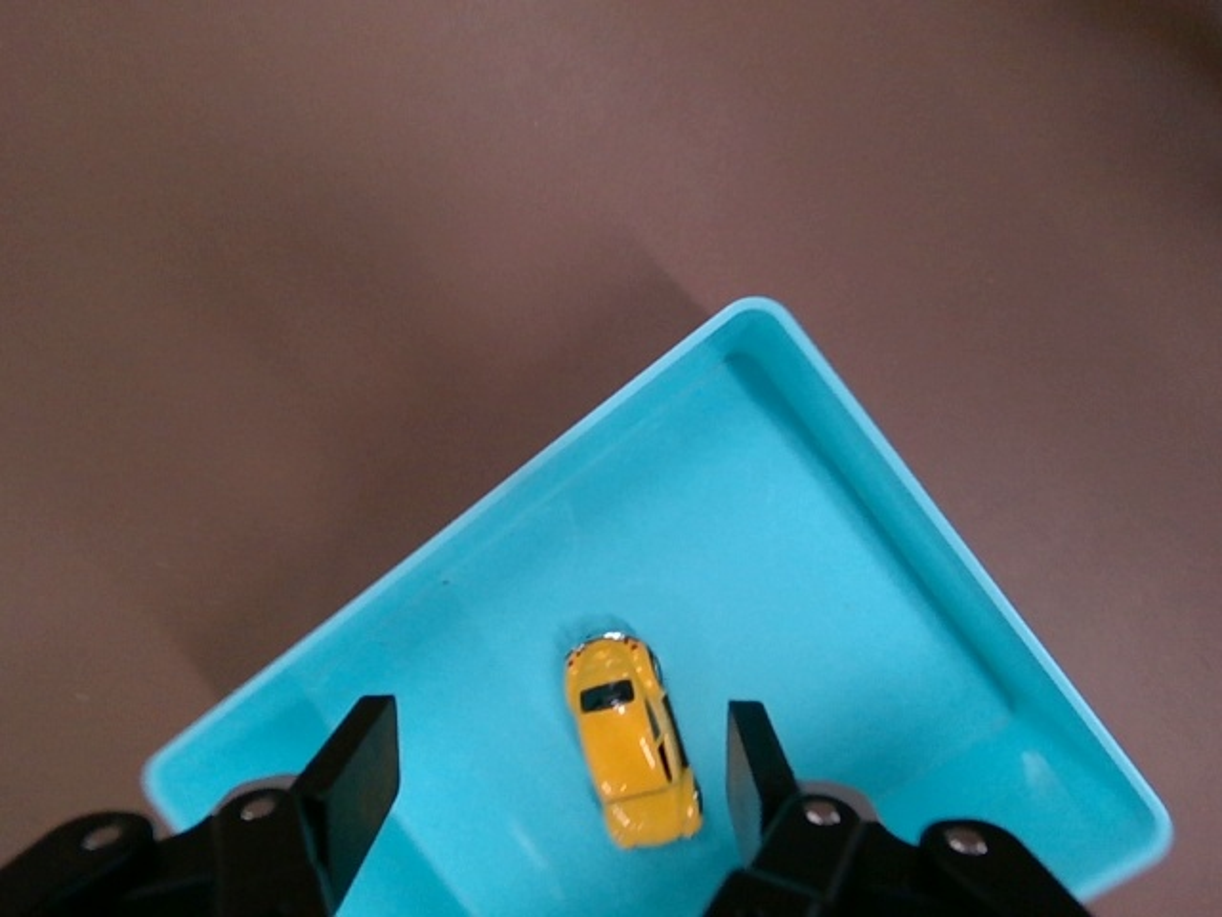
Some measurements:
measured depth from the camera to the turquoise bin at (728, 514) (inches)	14.1
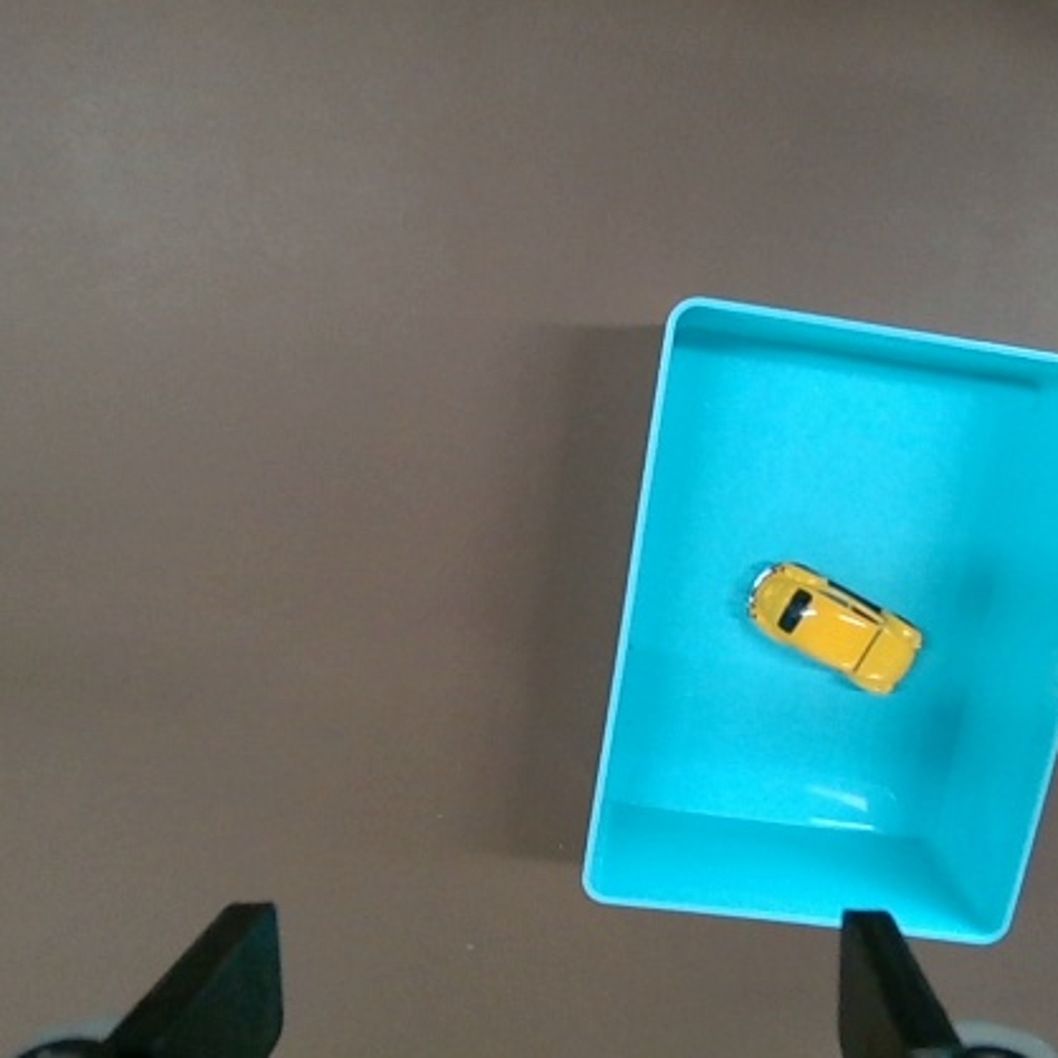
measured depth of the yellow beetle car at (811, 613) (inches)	21.8
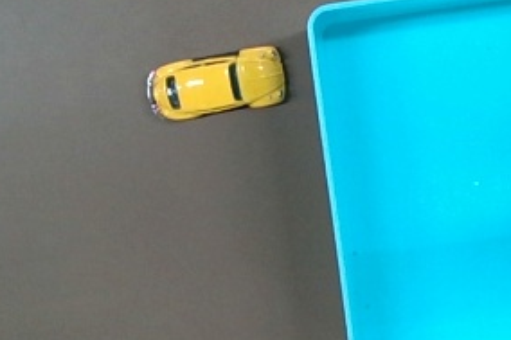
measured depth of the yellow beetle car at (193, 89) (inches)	21.3
